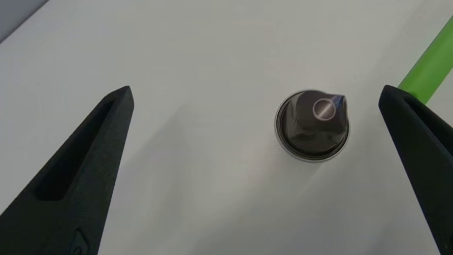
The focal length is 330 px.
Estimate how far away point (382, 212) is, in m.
0.154
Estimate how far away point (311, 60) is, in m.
0.180
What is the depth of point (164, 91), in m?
0.183
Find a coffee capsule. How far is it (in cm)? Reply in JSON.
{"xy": [313, 126], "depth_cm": 14.1}
